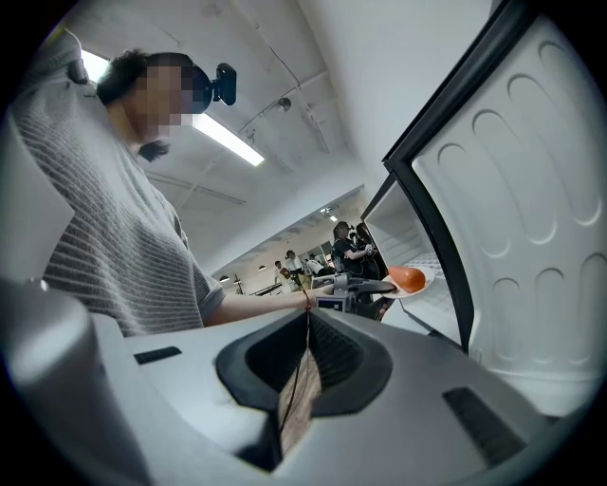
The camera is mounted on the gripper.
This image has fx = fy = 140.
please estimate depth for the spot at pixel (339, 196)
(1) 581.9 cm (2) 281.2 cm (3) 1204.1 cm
2
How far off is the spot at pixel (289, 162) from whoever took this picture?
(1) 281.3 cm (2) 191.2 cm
1
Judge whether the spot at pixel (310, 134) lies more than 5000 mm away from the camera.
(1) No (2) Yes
1
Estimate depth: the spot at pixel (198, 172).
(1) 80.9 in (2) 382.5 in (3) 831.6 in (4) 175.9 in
1
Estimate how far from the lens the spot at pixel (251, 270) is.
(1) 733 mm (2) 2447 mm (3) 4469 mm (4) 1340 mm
3
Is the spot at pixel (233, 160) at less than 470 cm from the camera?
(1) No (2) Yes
2
